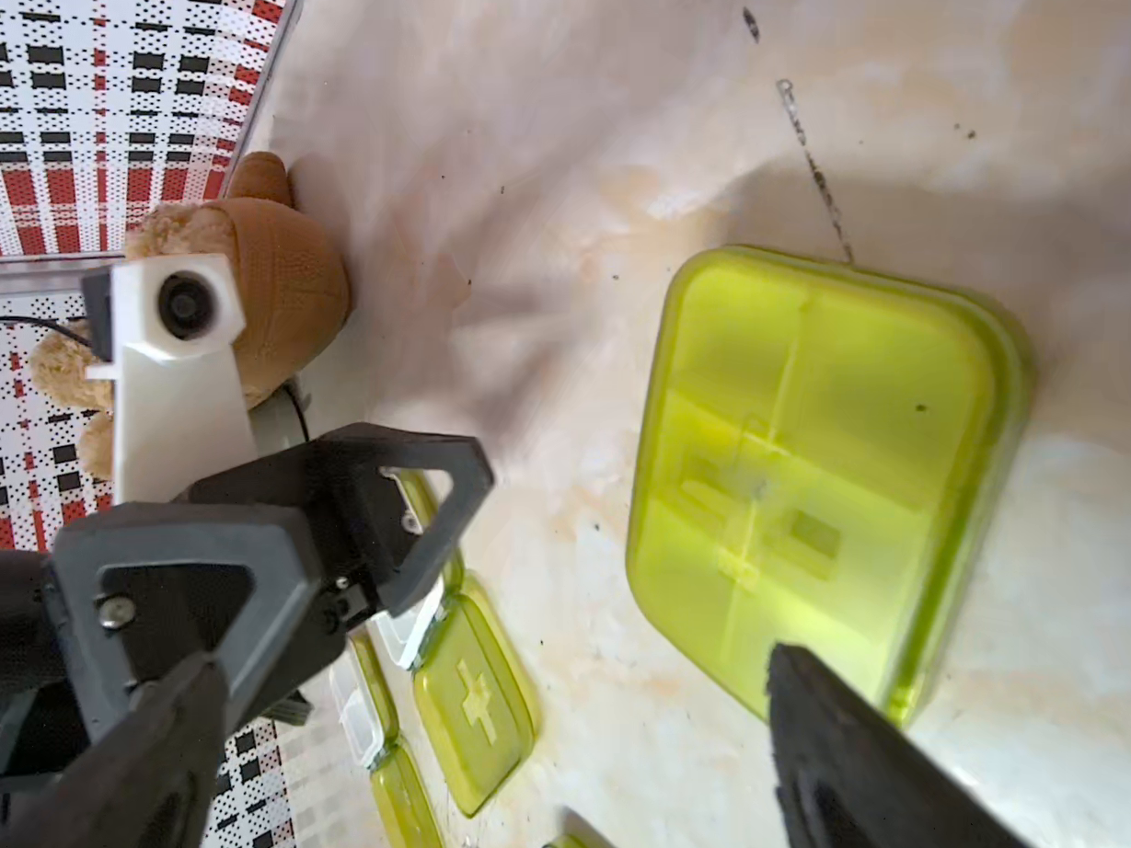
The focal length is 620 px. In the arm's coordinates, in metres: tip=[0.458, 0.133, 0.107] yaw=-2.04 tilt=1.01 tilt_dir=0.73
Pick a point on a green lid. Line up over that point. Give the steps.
Green lid: pixel (835, 415)
Where the gripper would land: (768, 574)
Gap right in the image ~ 0.012 m
Gap up in the image ~ 0.036 m
Image right, in the arm's axes = (cos(yaw), sin(yaw)) = (cos(-2.04), sin(-2.04)) = (-0.452, -0.892)
Image up, in the arm's axes = (-sin(yaw), cos(yaw)) = (0.892, -0.452)
Move = gap right * image right + gap up * image up = 0.012 * (-0.452, -0.892) + 0.036 * (0.892, -0.452) = (0.027, -0.027) m
New position = tip + move = (0.458, 0.133) + (0.027, -0.027) = (0.485, 0.106) m
Distance to move = sqrt(0.027**2 + (-0.027)**2) = 0.038 m
Lined up already (within 0.02 m)? 0.038 >= 0.02, so no
